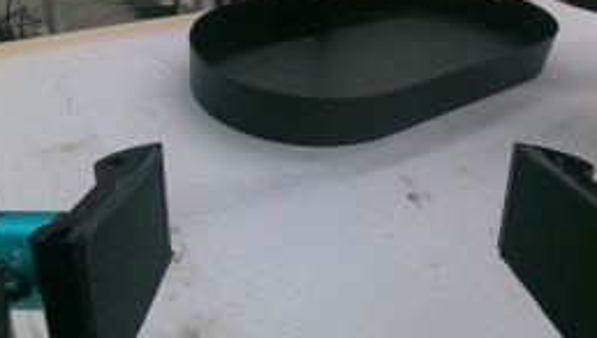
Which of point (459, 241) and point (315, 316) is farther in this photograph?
point (459, 241)

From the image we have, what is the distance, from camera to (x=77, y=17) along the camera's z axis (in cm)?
193.6

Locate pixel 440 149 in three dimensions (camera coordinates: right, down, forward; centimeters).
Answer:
(8.1, -1.1, 28.6)

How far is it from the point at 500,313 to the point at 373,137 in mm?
123

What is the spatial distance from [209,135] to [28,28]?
5.966ft

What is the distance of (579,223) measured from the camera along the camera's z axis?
0.08 meters

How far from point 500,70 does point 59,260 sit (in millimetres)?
324

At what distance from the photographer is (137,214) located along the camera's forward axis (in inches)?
3.51

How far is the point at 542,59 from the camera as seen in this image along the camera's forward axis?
36.5cm

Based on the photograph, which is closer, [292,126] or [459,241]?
[459,241]

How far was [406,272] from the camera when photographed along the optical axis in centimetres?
20.8

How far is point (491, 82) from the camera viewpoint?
1.100 feet

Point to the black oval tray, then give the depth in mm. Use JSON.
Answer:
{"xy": [357, 107], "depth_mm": 269}

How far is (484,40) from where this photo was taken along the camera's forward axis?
16.83 inches

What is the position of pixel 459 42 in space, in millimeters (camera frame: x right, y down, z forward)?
(133, -105, 419)

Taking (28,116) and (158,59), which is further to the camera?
(158,59)

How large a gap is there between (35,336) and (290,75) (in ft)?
0.74

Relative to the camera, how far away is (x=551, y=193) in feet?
0.29
